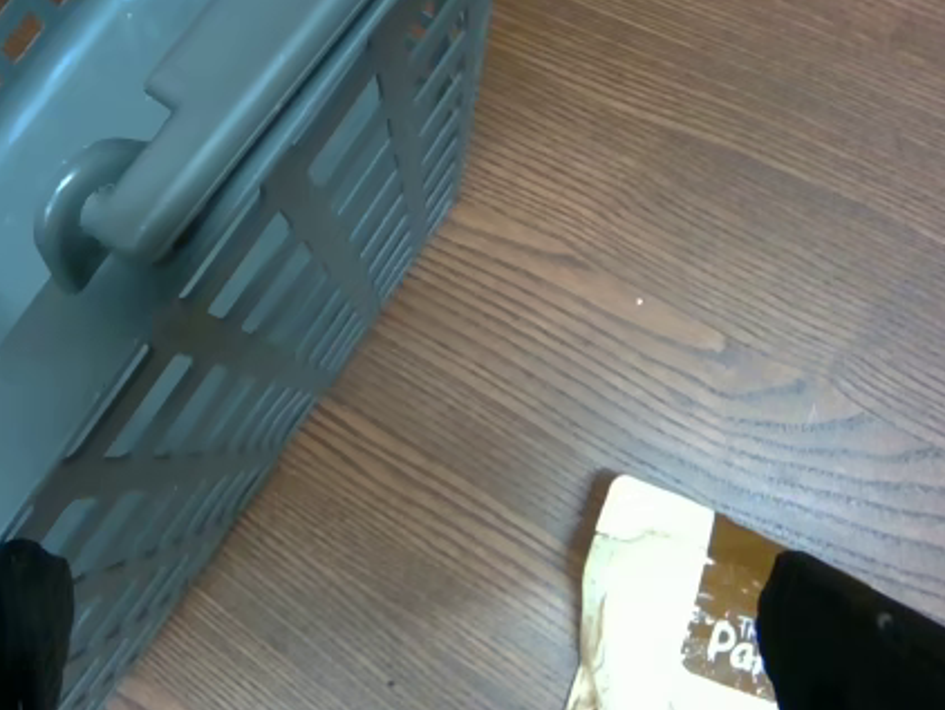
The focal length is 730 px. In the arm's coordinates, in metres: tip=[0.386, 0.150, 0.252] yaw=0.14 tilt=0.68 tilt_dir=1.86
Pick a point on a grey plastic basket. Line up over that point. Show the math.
Grey plastic basket: pixel (16, 88)
Where the gripper would land: (463, 514)
Gap right in the image ~ -0.233 m
Gap up in the image ~ 0.215 m
Image right, in the arm's axes = (cos(yaw), sin(yaw)) = (cos(0.14), sin(0.14)) = (0.990, 0.140)
Image up, in the arm's axes = (-sin(yaw), cos(yaw)) = (-0.140, 0.990)
Move = gap right * image right + gap up * image up = -0.233 * (0.990, 0.140) + 0.215 * (-0.140, 0.990) = (-0.261, 0.180) m
New position = tip + move = (0.386, 0.150) + (-0.261, 0.180) = (0.125, 0.330) m
Length of the move = sqrt((-0.261)**2 + 0.180**2) = 0.317 m
Lined up before moving (within 0.02 m)? 0.317 >= 0.02, so no
